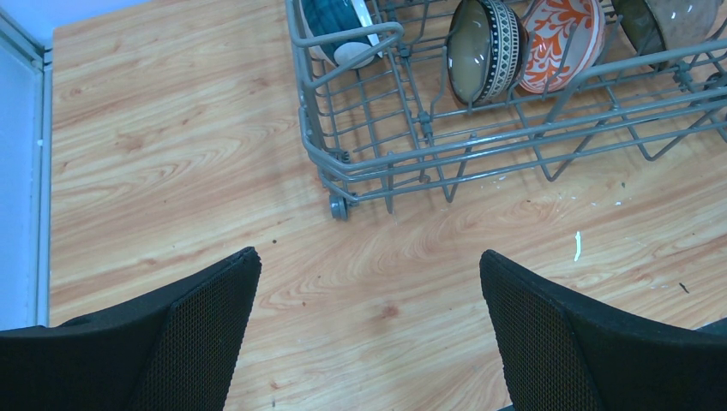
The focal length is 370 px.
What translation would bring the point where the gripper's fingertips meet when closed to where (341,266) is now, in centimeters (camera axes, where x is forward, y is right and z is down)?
(24.6, -3.0, 4.3)

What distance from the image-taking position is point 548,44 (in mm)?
387

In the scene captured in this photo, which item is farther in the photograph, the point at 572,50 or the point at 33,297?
the point at 33,297

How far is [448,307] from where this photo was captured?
0.370m

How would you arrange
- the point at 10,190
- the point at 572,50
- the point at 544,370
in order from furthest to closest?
1. the point at 10,190
2. the point at 572,50
3. the point at 544,370

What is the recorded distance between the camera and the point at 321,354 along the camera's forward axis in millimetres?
361

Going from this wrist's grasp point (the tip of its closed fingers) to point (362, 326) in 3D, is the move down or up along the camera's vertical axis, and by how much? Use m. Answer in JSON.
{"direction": "down", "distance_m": 0.098}

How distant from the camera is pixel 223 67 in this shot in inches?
20.59

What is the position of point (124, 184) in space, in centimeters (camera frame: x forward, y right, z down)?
(45.5, -30.4, -3.1)

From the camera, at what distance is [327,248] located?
0.404 meters

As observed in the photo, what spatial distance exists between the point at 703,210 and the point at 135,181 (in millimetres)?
654

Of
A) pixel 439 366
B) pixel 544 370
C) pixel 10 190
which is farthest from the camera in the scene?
pixel 10 190

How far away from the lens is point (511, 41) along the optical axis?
0.356m

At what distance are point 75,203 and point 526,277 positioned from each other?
0.531m

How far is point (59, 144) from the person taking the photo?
1.598 feet

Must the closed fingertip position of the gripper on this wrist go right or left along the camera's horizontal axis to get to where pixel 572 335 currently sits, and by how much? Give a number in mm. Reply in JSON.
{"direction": "right", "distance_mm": 46}

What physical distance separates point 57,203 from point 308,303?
13.59 inches

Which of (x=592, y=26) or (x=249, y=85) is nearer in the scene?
(x=592, y=26)

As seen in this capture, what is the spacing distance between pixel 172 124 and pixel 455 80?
1.211 feet

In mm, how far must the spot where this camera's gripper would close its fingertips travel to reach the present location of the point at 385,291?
242

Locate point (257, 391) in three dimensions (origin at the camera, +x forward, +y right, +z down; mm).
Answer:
(351, -107, 174)

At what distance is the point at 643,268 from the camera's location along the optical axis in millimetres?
373

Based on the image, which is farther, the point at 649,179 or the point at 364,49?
the point at 649,179

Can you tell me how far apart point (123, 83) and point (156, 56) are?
62mm

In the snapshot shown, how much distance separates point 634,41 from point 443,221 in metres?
0.278

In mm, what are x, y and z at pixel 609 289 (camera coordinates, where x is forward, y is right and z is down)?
(366, 240, 81)

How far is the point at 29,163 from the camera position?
1.636 feet
